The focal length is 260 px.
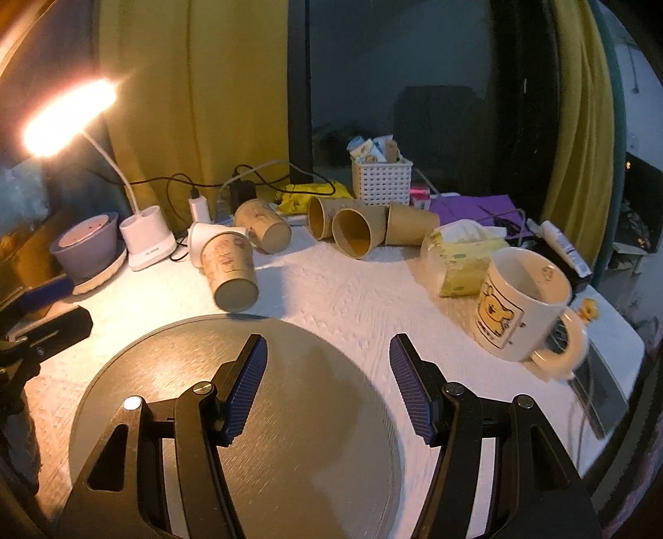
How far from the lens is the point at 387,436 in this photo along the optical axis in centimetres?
16.2

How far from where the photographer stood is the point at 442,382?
7.9 cm

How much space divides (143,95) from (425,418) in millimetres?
534

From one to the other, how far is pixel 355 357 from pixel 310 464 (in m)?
0.110

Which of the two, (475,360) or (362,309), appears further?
(362,309)

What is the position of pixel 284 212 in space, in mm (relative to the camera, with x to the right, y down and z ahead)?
(-76, -106, 445)

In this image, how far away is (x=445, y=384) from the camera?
77 millimetres

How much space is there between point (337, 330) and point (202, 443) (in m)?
0.217

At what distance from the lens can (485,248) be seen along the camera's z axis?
27.5cm

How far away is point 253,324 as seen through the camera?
267 millimetres

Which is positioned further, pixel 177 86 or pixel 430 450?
pixel 177 86

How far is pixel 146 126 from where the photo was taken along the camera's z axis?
310 millimetres

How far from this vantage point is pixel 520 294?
171mm

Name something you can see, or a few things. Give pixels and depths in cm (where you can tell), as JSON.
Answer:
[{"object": "desk", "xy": [352, 299], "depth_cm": 30.1}, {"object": "round grey mat", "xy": [249, 415]}, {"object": "bear mug", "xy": [522, 303], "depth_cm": 17.1}]

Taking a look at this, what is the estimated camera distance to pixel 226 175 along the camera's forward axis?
42.0cm

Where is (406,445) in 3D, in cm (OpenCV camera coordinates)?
(6.0, 13.3, 15.5)

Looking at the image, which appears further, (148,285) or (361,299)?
(148,285)

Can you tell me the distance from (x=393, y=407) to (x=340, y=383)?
0.165ft
